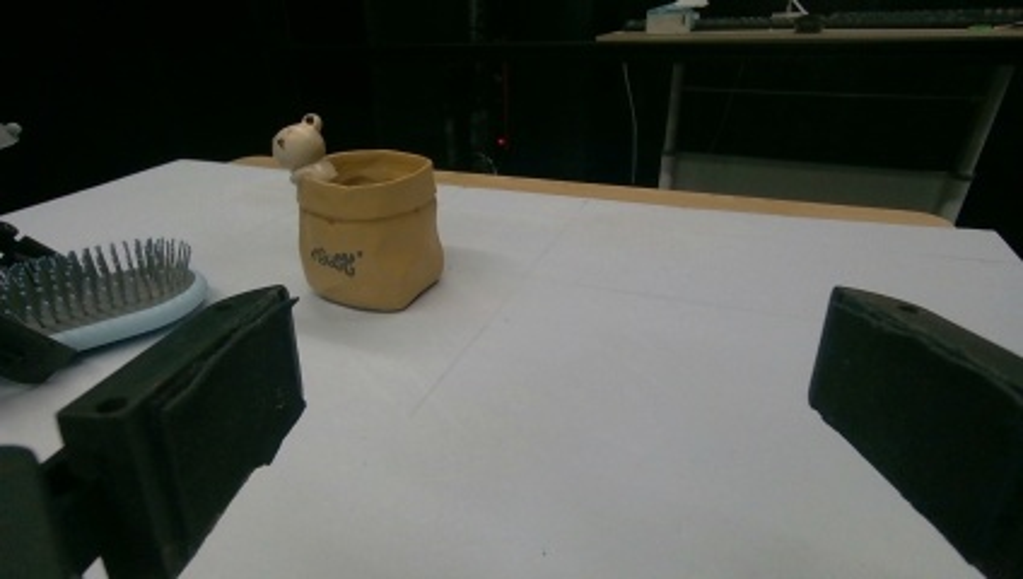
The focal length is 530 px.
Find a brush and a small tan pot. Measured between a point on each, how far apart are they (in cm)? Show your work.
Brush: pixel (95, 295), depth ≈ 28.8 cm
Small tan pot: pixel (370, 249), depth ≈ 28.3 cm
Offset in the image plane ≈ 15.6 cm
Depth offset = 28.8 − 28.3 = 0.5 cm
Distance = √(offset in the image plane² + depth offset²) = √(15.6² + 0.5²) = 15.6 cm
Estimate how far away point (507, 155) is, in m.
2.050
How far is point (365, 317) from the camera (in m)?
0.302
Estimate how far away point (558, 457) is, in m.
0.205
